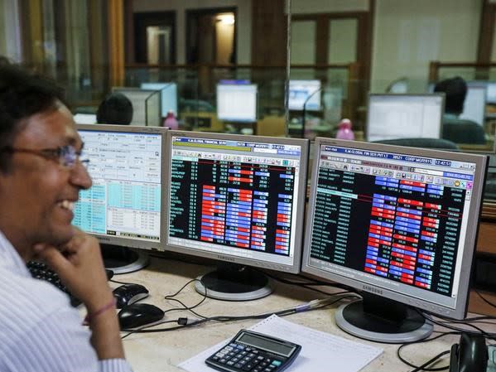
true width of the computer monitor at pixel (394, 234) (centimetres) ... 38.6
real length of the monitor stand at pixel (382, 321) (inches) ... 7.8
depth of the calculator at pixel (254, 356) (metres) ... 1.697
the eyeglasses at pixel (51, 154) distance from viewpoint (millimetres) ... 1360
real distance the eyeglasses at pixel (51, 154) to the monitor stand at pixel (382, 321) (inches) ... 32.9
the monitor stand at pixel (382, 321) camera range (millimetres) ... 1865
